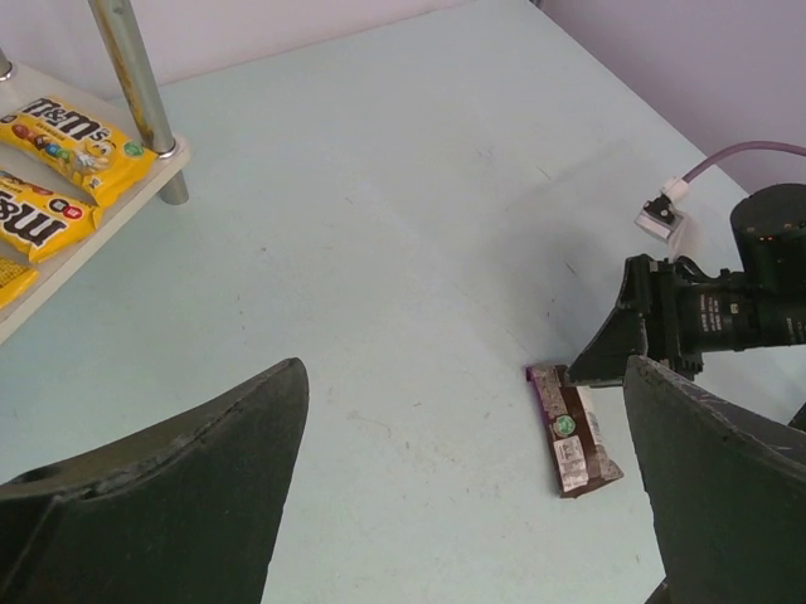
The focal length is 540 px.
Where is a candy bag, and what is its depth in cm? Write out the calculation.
Location: (92, 154)
Edge pixels: (15, 112), (134, 183)
Span in the image = √((134 - 15)² + (183 - 112)²) = 139 px
Actual span ≈ 10.6 cm
Depth = focal length × actual span / span in the image = 540 × 10.6 / 139 = 41.2 cm
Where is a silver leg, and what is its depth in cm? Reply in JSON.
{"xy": [125, 66], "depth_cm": 39.5}
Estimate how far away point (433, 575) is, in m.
0.414
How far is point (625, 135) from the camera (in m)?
0.739
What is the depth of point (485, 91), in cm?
71.6
